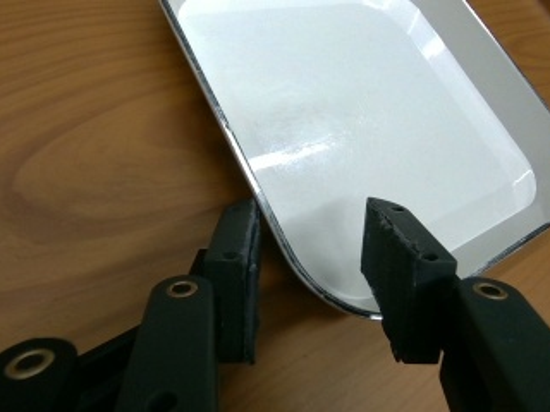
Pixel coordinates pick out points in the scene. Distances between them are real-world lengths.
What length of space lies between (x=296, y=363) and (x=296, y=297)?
0.062 ft

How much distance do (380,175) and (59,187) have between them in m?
0.109

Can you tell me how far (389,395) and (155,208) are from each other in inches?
3.61

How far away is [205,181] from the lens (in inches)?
4.90

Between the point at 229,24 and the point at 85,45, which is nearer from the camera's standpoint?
the point at 85,45

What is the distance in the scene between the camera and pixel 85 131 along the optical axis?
0.118m

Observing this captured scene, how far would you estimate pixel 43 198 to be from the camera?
107 millimetres

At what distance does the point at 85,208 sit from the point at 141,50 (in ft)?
0.214

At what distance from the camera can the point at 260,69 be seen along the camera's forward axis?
0.149 meters

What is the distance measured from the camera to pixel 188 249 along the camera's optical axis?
0.372 feet

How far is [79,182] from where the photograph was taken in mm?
112

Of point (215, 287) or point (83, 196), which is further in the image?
point (83, 196)

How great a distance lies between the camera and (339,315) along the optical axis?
0.118 meters

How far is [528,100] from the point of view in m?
0.174

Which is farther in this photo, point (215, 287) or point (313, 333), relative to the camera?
point (313, 333)

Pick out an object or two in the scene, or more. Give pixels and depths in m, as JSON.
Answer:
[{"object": "white dish", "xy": [363, 110], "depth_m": 0.158}, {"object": "wooden tray", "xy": [45, 155], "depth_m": 0.112}]

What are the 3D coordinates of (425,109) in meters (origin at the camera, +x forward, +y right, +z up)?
(0.170, 0.069, 0.045)

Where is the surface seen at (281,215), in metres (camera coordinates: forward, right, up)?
(0.126, 0.002, -0.003)
